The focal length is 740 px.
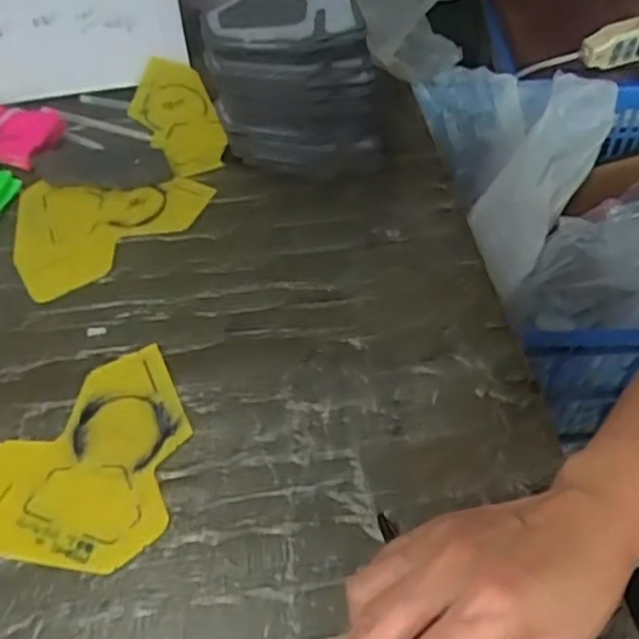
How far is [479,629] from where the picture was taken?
282 mm

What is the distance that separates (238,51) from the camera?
0.451 m

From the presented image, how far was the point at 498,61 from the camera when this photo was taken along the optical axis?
4.526 feet

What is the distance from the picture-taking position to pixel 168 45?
23.91 inches

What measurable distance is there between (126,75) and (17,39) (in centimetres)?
8.3

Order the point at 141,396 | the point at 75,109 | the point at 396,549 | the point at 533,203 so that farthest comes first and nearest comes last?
1. the point at 533,203
2. the point at 75,109
3. the point at 141,396
4. the point at 396,549

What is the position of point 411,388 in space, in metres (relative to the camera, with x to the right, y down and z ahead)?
(0.052, 0.039, 0.419)

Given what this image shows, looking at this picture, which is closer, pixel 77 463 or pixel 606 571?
pixel 606 571

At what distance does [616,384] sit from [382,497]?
0.461 meters

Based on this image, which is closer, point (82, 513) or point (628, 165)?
point (82, 513)

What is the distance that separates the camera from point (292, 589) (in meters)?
0.354

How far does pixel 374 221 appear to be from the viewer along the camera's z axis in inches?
19.58

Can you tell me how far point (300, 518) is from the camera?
0.375 m

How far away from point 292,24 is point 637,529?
340 millimetres

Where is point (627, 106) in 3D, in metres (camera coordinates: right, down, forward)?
(0.399, -0.276, 0.932)

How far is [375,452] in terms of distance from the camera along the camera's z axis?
397 millimetres

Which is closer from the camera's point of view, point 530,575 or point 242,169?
point 530,575

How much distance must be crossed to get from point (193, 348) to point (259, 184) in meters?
0.141

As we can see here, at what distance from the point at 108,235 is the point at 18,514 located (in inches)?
7.59

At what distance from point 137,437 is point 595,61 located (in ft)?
2.646

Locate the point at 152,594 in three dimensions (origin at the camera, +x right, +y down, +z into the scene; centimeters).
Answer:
(-7.7, 12.8, 35.4)

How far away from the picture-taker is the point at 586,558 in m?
0.308

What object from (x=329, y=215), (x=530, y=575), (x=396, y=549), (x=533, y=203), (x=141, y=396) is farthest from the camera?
(x=533, y=203)
